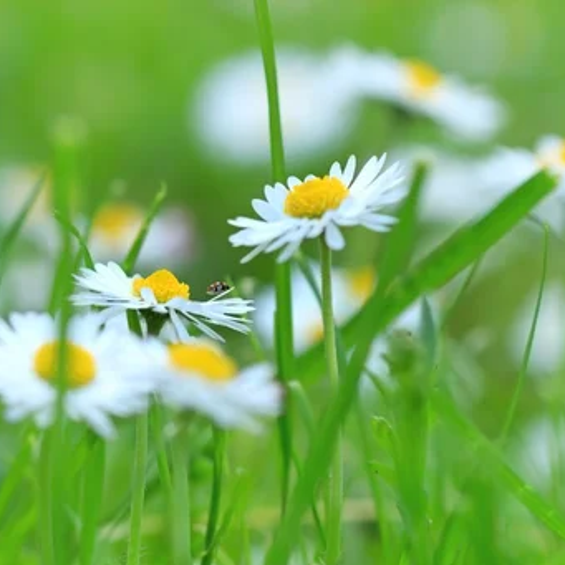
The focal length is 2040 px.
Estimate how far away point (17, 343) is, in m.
0.23
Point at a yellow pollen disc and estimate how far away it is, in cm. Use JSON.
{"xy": [202, 362], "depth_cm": 22.3}
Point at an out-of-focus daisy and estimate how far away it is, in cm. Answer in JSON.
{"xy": [85, 378], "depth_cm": 22.8}
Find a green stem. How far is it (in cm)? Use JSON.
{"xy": [214, 509], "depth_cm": 26.1}
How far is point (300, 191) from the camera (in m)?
0.25
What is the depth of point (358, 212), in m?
0.24
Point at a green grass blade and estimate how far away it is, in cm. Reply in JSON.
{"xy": [436, 267], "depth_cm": 26.0}
